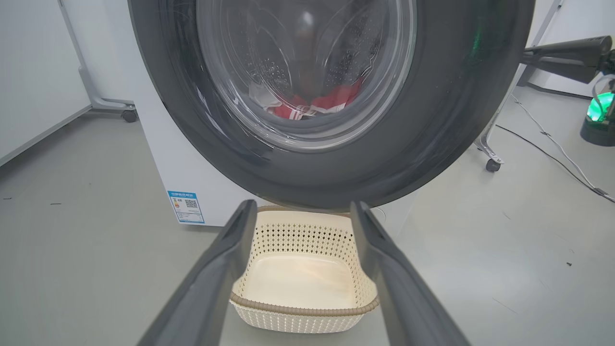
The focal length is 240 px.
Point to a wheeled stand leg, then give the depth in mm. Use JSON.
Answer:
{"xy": [490, 163], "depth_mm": 1050}

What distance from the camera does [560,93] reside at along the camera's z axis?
2.60 meters

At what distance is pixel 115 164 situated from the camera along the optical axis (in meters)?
0.84

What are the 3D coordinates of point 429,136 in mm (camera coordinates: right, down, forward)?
(142, -58, 272)

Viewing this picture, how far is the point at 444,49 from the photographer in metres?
0.23

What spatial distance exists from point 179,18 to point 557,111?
9.714 feet

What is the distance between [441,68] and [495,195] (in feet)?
2.98

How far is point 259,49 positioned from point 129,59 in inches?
8.37

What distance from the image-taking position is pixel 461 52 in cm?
22.0

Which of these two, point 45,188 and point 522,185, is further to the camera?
point 522,185

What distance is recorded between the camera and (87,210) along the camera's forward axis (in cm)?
65.7

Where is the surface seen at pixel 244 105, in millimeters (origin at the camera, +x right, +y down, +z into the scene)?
(-114, -147, 424)

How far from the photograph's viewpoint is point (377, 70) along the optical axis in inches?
15.43

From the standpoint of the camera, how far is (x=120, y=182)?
0.77 m

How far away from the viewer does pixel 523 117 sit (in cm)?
172.6

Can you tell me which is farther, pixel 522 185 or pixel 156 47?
pixel 522 185

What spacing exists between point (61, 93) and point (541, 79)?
4004 millimetres

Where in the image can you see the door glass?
[312, 103]

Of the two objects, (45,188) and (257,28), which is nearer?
(257,28)
